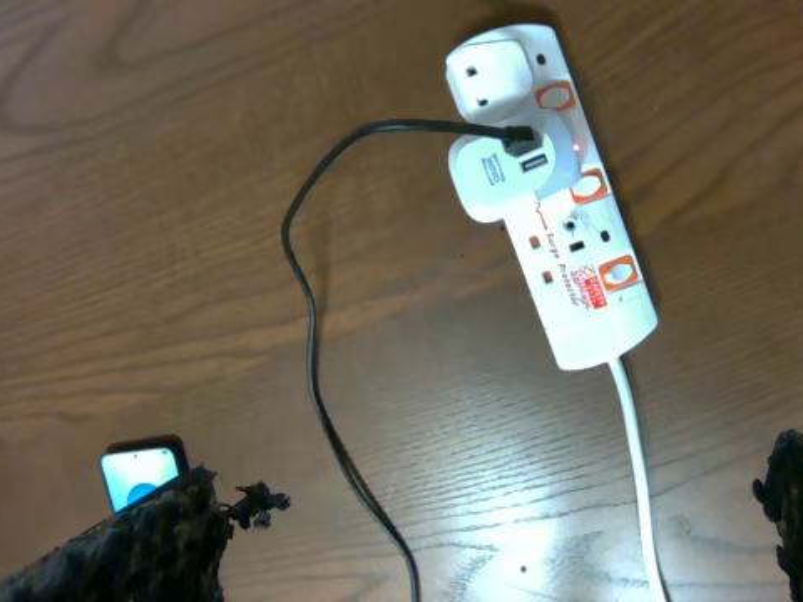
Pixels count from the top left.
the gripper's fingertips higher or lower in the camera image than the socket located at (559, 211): lower
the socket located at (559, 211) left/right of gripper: right
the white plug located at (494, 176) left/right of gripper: right
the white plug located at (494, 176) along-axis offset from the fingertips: 22 centimeters
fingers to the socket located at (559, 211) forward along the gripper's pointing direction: 24 centimeters
